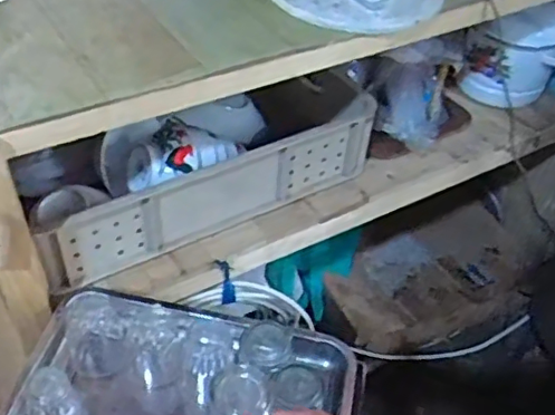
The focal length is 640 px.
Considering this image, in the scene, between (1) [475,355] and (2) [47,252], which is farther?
(1) [475,355]

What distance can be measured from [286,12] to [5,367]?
0.62m

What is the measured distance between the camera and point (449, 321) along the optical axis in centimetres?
158.5

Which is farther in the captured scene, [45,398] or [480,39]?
[480,39]

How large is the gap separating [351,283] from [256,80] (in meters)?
0.84

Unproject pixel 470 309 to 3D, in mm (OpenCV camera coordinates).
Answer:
(473, 251, 1597)

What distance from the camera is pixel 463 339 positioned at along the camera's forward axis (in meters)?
1.59

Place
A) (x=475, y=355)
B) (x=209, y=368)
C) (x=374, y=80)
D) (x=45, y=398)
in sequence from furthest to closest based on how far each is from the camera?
(x=475, y=355), (x=374, y=80), (x=209, y=368), (x=45, y=398)

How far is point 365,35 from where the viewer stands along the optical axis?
33.88 inches

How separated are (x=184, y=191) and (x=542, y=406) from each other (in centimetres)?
116.0

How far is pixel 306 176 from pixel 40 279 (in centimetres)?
46.7

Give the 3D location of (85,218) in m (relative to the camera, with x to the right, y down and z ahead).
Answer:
(-0.261, 0.014, 0.867)

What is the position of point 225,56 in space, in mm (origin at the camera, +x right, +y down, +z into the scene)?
(-67, -192, 821)

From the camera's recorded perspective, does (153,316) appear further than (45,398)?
Yes

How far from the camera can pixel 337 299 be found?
1.52 m

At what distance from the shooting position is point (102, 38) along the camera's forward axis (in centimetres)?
80.5

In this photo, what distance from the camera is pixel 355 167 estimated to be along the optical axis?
3.758ft

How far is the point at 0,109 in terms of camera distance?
2.263 feet

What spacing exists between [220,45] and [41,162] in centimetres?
36.0

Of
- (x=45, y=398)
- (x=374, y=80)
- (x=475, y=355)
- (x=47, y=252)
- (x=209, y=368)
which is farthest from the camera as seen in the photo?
(x=475, y=355)

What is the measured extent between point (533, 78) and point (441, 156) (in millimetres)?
290

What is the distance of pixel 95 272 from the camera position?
3.084 ft

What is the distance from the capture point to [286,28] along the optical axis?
867 mm
